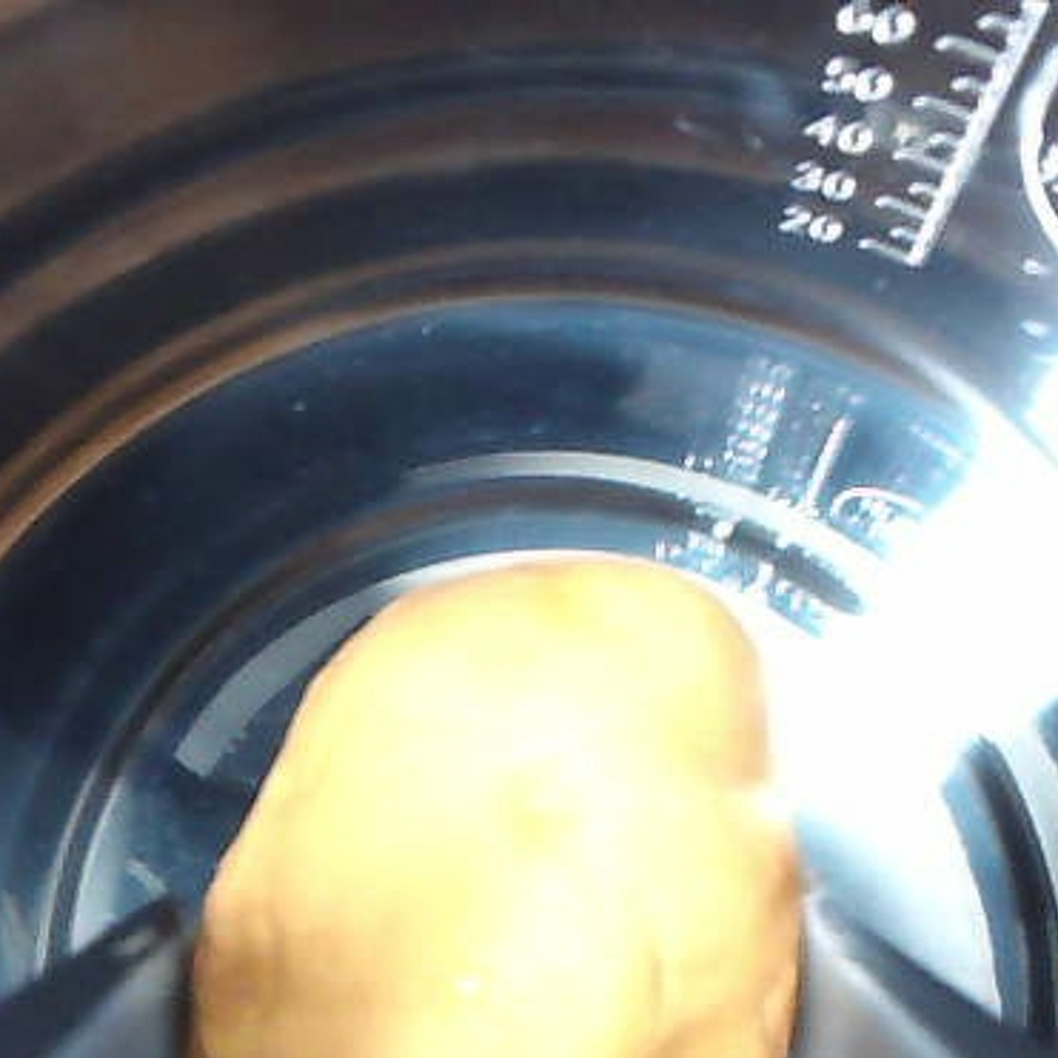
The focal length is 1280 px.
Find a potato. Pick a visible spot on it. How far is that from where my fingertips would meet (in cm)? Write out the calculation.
Where the fingertips would meet: at (489, 928), depth ≈ 13.4 cm
Potato: at (497, 956), depth ≈ 10.6 cm
Forward = object depth − fingertip depth = 10.6 − 13.4 = -2.8 cm
Right of the fingertips ≈ 0.1 cm
Down from the fingertips ≈ -0.3 cm
Straight-line distance = √(forward² + right² + down²) = √((-2.8)² + 0.1² + (-0.3)²) = 2.8 cm
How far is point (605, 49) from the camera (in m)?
0.14
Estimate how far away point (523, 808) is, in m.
0.11
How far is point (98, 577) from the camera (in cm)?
17.7
